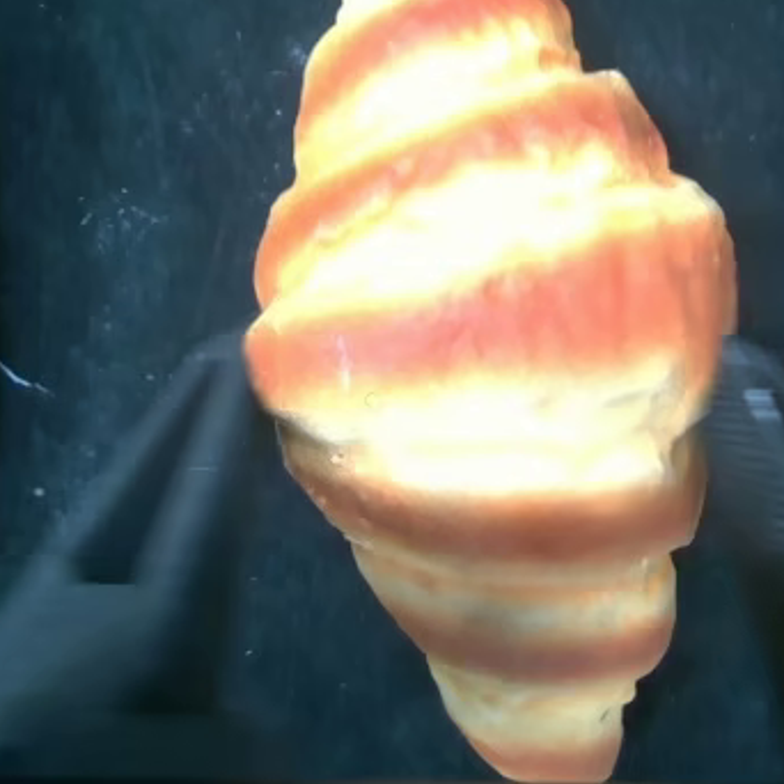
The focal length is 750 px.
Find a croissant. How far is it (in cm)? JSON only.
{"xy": [487, 333], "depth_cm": 8.9}
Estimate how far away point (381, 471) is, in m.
0.10
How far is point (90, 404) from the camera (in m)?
0.14
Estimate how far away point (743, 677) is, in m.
0.16
